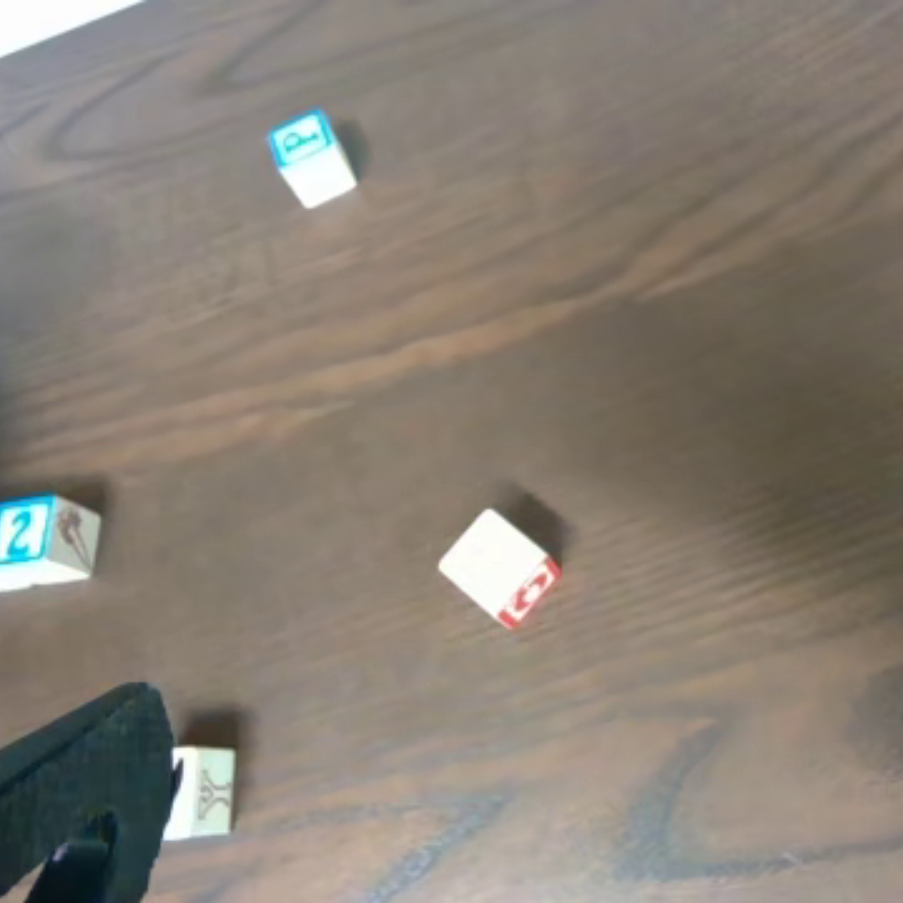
narrower than 7 centimeters, the red-and-white block seen at [497, 565]? Answer: Yes
Depth of the red-and-white block seen at [497, 565] from the viewer? Answer: Depth: 30.0 centimeters.
